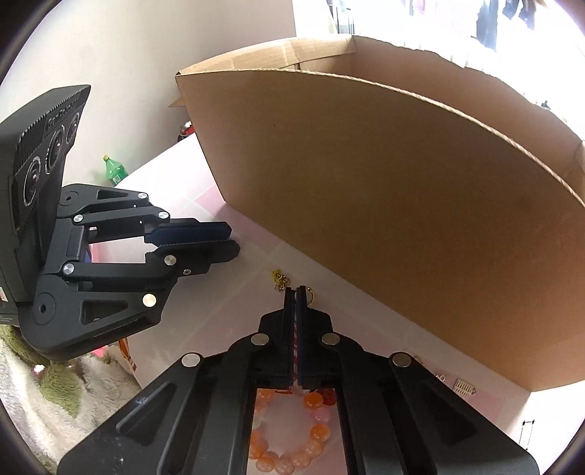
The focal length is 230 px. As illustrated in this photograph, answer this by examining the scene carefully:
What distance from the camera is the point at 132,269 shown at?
3.12 inches

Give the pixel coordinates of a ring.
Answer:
[283,280]

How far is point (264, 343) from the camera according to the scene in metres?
0.075

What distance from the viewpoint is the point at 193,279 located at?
14.7cm

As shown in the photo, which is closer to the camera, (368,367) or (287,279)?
(368,367)

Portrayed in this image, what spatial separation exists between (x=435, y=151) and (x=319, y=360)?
0.241 feet

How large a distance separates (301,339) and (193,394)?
4.4 cm

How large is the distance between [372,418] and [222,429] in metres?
0.040

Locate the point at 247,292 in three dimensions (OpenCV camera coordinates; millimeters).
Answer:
(-31, 31, 139)

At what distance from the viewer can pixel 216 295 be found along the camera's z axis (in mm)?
139

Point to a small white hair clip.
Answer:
(464, 386)

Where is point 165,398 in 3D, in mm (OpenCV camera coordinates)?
(-43, 51, 51)

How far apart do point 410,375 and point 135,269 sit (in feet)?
0.379

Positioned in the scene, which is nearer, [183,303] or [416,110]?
[416,110]

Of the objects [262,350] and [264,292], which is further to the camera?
[264,292]

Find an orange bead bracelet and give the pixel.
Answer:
(293,434)

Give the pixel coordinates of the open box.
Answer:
(384,190)

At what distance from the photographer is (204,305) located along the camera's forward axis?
13.6 centimetres

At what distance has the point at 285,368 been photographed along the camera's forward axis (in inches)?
2.63

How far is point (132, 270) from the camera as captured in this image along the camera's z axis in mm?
79

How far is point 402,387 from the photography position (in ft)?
0.176
